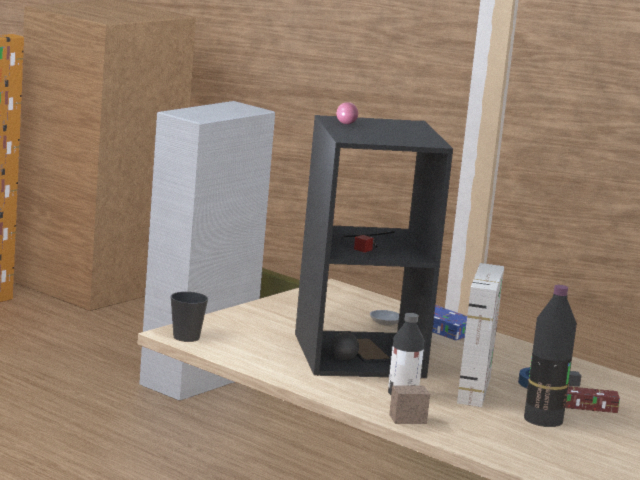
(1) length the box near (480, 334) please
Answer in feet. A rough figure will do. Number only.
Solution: 1
